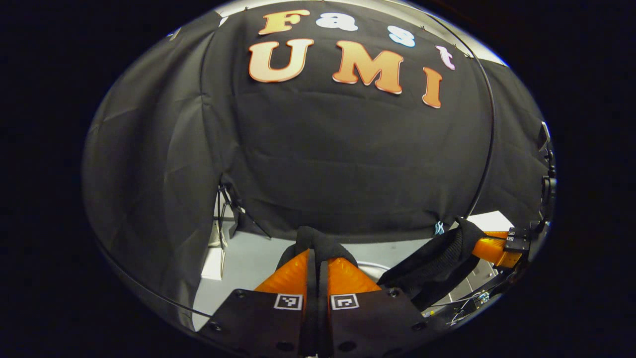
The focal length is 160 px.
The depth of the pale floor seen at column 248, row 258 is eight hundred eighteen millimetres.
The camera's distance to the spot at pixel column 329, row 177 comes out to eight hundred three millimetres.
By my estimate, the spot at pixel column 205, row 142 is six hundred fourteen millimetres from the camera.
